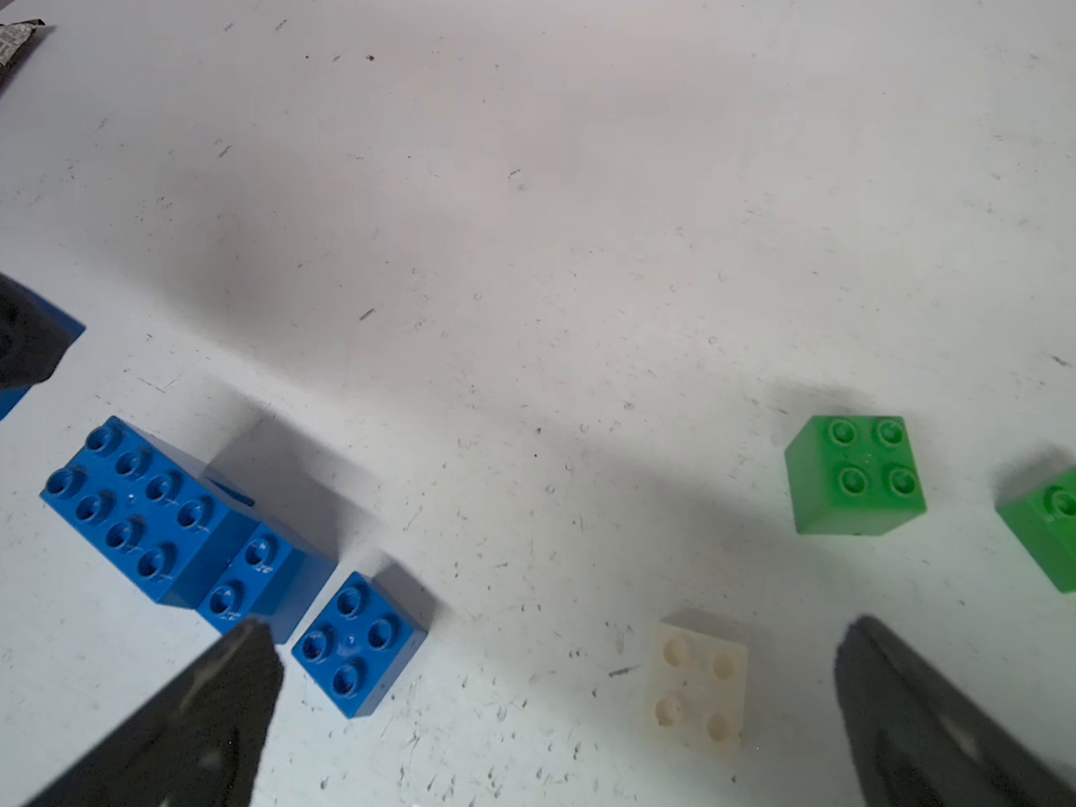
Q1. Suppose the robot picks up the loose blue cube seen at 355,643, then the white brick seen at 703,686. Which way does its hand move between the picks, left or right?
1) left
2) right
A1. 2) right

Q2. To get the loose blue cube seen at 355,643 sliding toward the white brick seen at 703,686, which side of it do I hit, left or right, camera view?
1) left
2) right
A2. 1) left

